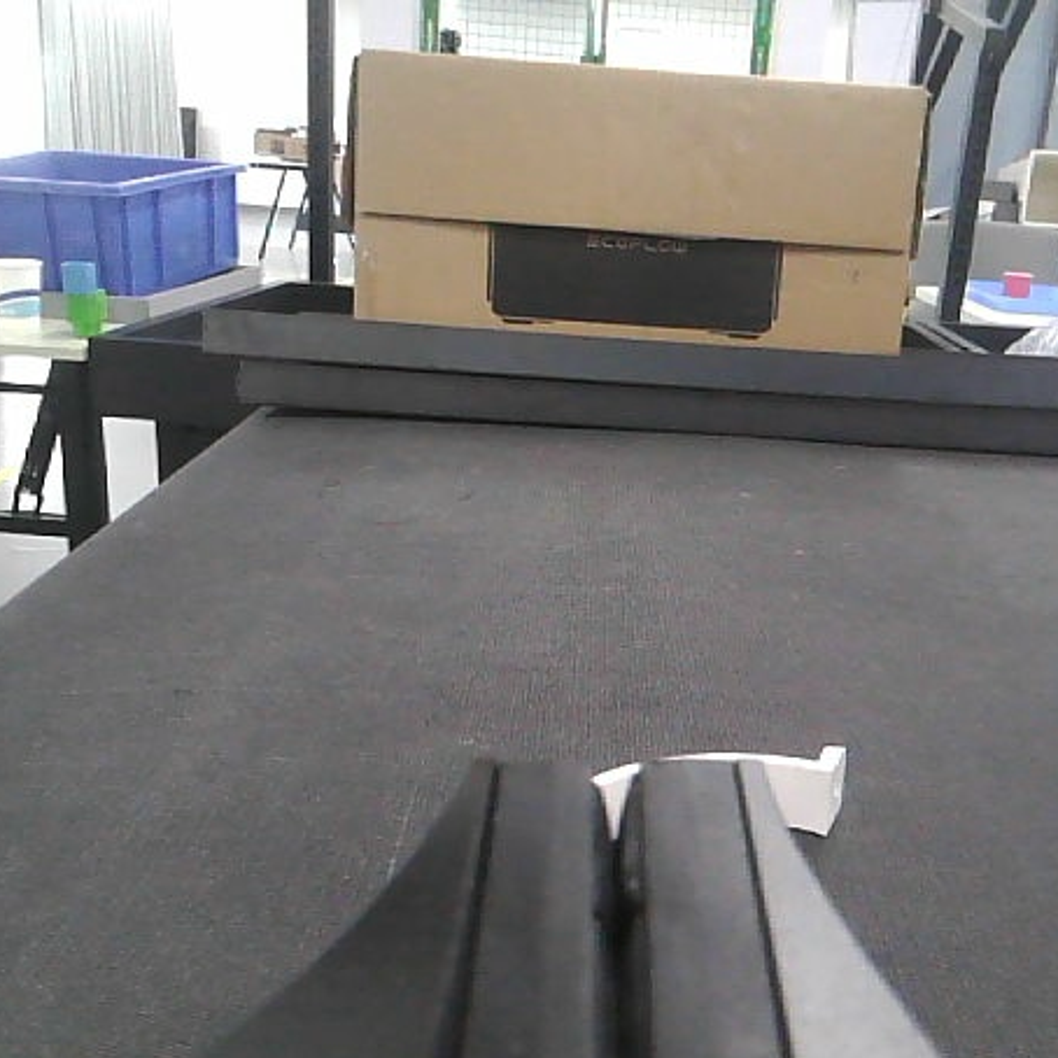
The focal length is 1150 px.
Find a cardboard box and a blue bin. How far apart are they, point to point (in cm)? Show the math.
Cardboard box: pixel (534, 196), depth ≈ 94.3 cm
Blue bin: pixel (145, 215), depth ≈ 157.1 cm
Difference in the image plane ≈ 57.8 cm
Depth difference = 157.1 - 94.3 = 62.8 cm
Straight-line distance = √(difference in the image plane² + depth difference²) = √(57.8² + 62.8²) = 85.4 cm
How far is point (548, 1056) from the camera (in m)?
0.07
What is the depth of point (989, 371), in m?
0.95
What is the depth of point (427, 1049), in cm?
7.2
